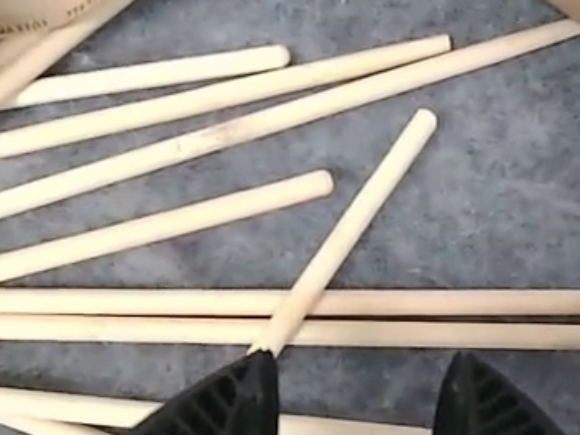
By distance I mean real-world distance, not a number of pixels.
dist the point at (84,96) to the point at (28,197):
27 mm
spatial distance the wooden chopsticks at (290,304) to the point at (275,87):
52 mm
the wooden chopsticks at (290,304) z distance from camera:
160 mm
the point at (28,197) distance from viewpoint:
168 mm
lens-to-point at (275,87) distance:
176 mm
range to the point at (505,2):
183 mm
